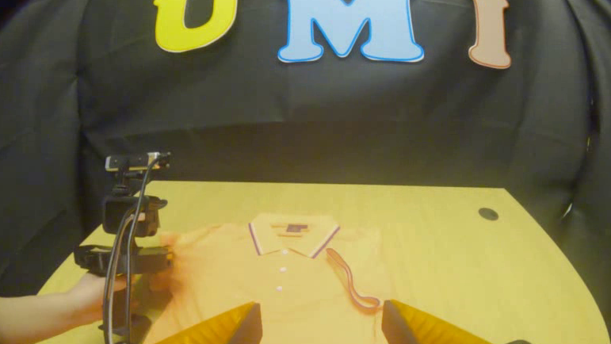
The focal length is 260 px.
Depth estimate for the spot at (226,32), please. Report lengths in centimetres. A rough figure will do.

57 centimetres.

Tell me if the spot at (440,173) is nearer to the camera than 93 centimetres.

Yes.

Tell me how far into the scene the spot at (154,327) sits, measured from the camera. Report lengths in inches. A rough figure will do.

10 inches.

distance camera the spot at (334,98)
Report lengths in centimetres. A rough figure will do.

60 centimetres.

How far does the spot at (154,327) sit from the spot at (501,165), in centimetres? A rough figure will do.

91 centimetres.

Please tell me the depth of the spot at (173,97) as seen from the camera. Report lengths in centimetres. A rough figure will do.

65 centimetres.

